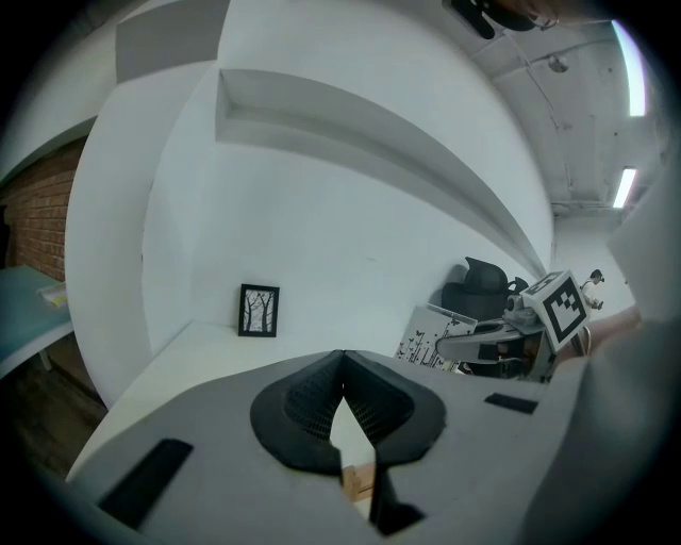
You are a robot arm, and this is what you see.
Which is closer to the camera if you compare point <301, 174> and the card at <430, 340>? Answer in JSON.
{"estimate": "card at <430, 340>"}
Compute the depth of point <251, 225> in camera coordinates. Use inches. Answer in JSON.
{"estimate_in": 16}
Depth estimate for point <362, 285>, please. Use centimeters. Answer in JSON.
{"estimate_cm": 55}
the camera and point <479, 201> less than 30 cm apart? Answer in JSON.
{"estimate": false}
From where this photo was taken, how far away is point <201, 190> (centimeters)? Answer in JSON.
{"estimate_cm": 34}
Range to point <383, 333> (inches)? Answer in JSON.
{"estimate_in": 24}
